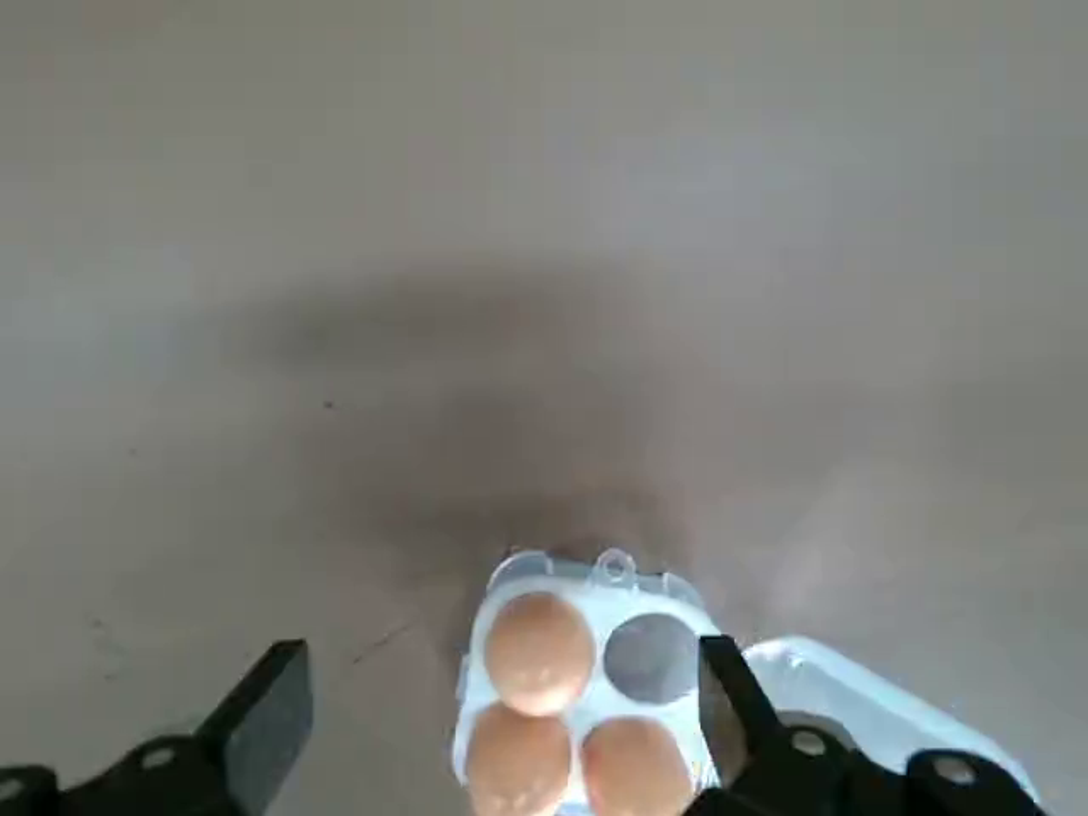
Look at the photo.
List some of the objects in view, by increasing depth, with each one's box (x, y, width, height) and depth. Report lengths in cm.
brown egg: [484, 592, 111, 124]; 23.9 cm
brown egg: [466, 704, 107, 112]; 25.1 cm
brown egg: [581, 717, 113, 99]; 25.6 cm
clear plastic egg carton: [452, 549, 269, 267]; 27.0 cm

